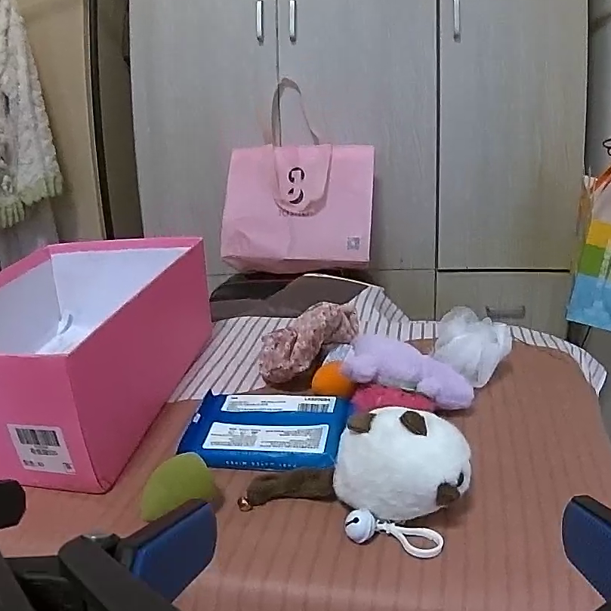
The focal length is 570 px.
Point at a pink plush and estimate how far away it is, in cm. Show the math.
Pixel: (381, 359)
Endpoints: (351, 353), (473, 391)
Span in pixels = sqrt((473 - 351)**2 + (391 - 353)**2) = 128 px
Physical span ~ 10.1 cm
Distance = focal length * physical span / span in pixels = 570 * 10.1 / 128 = 45.0 cm
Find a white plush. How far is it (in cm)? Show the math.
Pixel: (390, 472)
Endpoints: (338, 453), (470, 479)
Span in pixels = sqrt((470 - 338)**2 + (479 - 453)**2) = 135 px
Physical span ~ 8.1 cm
Distance = focal length * physical span / span in pixels = 570 * 8.1 / 135 = 34.2 cm
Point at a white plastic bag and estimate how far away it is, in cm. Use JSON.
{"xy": [470, 343], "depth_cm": 49.5}
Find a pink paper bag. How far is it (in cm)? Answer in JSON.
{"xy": [297, 206], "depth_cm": 110.8}
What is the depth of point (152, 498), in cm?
31.8
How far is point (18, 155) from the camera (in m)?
1.067
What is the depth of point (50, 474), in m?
0.345
